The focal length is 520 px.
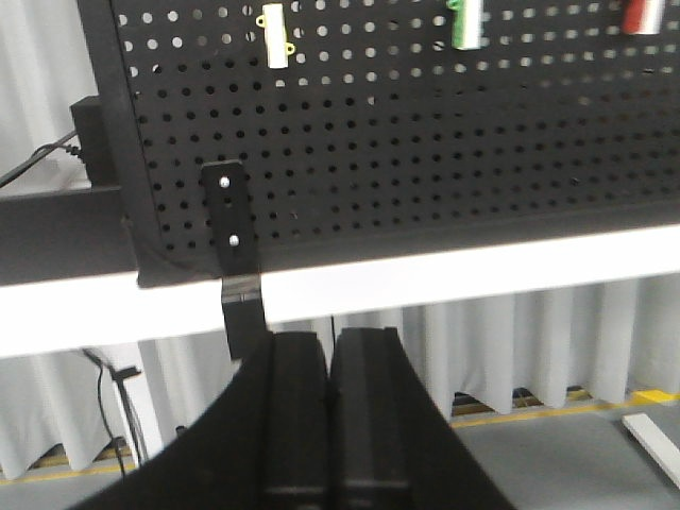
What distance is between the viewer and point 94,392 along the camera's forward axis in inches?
51.04

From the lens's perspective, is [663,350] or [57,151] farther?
[663,350]

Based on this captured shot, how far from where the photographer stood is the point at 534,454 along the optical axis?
1299mm

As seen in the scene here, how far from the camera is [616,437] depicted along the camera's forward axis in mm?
1326

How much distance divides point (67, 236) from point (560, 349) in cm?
125.9

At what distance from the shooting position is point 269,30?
0.334m

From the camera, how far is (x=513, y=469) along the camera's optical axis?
4.142 ft

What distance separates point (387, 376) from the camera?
0.096 metres

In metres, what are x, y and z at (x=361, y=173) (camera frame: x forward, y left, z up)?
(0.392, -0.025, 0.044)

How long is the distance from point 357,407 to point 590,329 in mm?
1467

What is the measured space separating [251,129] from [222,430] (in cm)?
31.3

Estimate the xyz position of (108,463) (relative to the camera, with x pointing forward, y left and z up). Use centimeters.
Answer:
(133.2, 55.2, -58.4)

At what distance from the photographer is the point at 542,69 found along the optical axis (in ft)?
1.240

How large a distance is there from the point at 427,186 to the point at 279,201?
11.3cm

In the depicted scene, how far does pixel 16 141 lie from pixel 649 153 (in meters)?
1.121

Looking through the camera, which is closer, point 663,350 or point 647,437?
point 647,437

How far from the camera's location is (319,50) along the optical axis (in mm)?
357

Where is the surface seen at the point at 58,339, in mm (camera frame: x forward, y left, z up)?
(389, 198, -79)

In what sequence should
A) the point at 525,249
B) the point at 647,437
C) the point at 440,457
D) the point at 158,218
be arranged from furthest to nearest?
1. the point at 647,437
2. the point at 525,249
3. the point at 158,218
4. the point at 440,457

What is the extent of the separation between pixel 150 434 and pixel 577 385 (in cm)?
117.7

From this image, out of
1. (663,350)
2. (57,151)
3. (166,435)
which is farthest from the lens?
(663,350)

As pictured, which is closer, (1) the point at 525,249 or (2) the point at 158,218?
(2) the point at 158,218

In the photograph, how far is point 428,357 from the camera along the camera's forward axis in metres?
1.309
